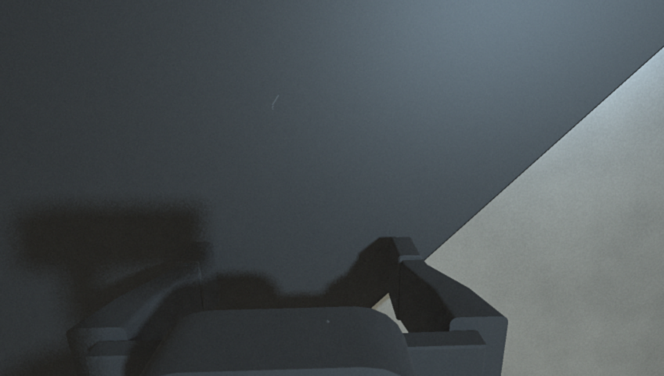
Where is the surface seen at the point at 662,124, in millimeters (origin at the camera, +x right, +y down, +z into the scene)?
(126, -24, 137)

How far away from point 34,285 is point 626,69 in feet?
0.81

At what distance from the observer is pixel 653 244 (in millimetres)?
150

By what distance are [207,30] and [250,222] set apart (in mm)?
72

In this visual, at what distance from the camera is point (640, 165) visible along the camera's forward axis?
141mm

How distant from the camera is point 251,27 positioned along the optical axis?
125 millimetres

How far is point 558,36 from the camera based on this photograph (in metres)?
0.13

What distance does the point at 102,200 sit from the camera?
0.460ft

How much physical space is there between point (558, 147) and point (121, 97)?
165mm

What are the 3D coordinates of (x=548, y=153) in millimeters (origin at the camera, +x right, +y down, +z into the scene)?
(84, -13, 139)

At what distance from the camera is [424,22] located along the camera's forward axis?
126 millimetres

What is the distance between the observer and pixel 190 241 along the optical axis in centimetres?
14.6

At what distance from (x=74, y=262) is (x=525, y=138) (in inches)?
7.33

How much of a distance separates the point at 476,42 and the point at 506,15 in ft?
0.04

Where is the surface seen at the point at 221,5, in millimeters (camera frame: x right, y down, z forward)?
(-38, -63, 123)

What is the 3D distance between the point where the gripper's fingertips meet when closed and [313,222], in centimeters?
1.9

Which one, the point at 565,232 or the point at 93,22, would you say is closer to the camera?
the point at 93,22

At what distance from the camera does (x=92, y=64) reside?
12.7 cm

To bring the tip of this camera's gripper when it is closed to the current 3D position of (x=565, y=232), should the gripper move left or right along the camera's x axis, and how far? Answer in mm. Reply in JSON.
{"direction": "right", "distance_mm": 108}

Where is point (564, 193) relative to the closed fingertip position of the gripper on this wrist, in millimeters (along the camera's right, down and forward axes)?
(104, -30, 1)

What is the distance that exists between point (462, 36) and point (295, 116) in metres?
0.07

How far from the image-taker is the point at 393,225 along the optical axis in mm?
146
